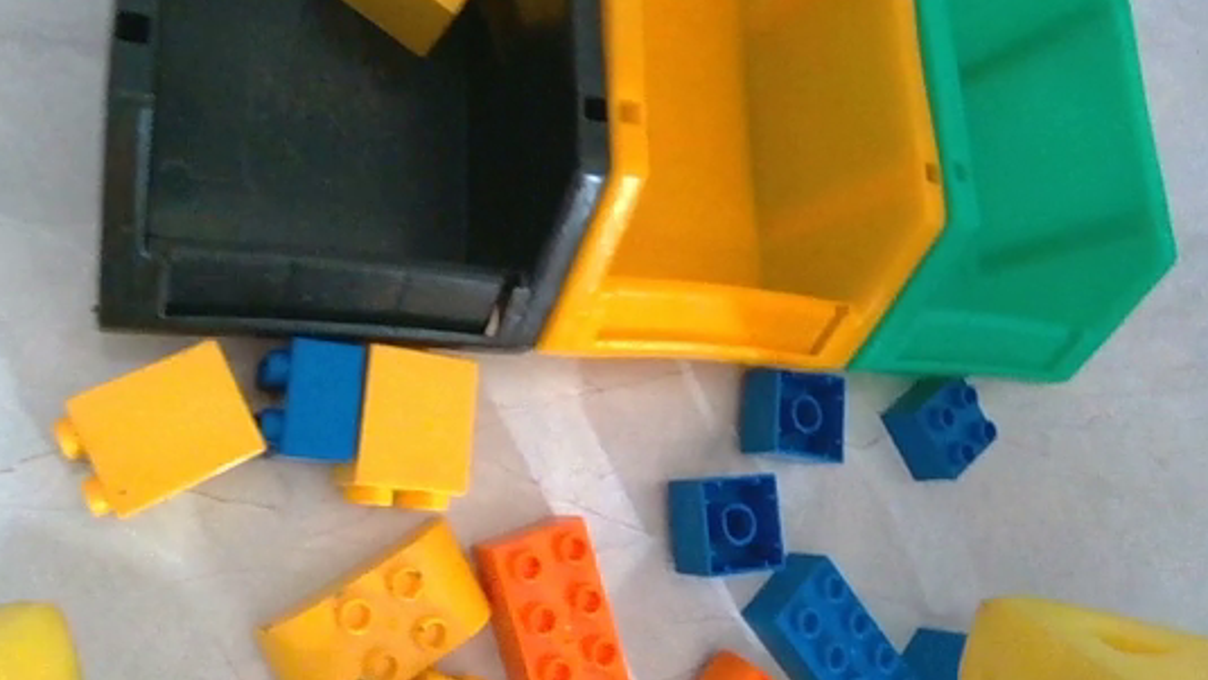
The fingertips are 177 mm off the table.
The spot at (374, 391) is 32 mm above the table.
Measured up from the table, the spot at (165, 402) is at 32 mm.
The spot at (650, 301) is 44 mm above the table.
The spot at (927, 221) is 77 mm above the table.
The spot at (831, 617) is 19 mm above the table.
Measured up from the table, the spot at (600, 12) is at 78 mm.
